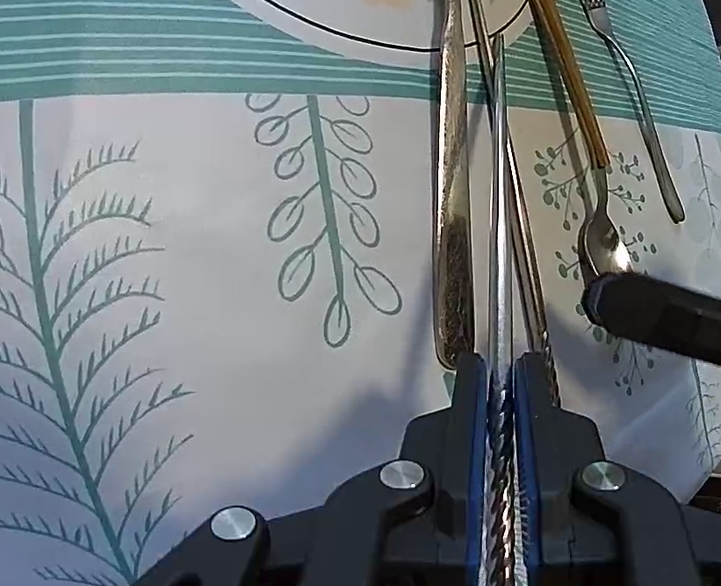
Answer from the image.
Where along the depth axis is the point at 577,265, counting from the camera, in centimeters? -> Approximately 20.3 centimeters
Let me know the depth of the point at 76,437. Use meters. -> Approximately 0.112 meters
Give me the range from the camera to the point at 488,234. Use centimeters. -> Approximately 17.9 centimeters
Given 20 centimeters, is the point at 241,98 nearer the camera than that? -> Yes
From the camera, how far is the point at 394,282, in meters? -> Approximately 0.159 meters
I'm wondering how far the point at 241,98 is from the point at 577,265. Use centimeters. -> Approximately 14.2 centimeters
